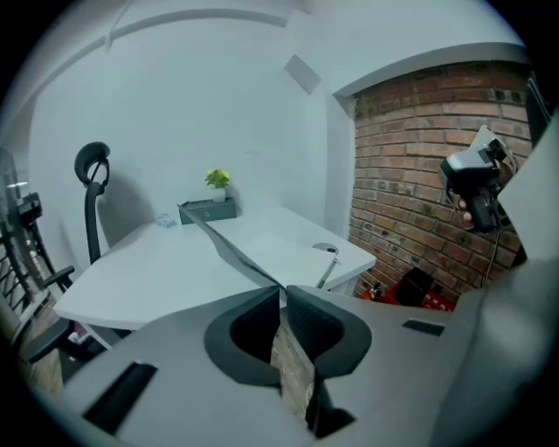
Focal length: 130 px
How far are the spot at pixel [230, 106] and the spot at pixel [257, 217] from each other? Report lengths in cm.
My estimate is 57.8 centimetres.

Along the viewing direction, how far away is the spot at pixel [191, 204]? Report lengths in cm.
53.2 centimetres from the camera.

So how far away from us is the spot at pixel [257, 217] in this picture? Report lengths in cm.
Roughly 56.1 centimetres from the viewpoint.

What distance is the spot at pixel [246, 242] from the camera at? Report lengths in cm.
The camera is 35.5 centimetres from the spot at pixel [246, 242].

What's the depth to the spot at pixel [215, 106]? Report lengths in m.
0.480 metres from the camera.

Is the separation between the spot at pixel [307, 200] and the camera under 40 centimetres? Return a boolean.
false

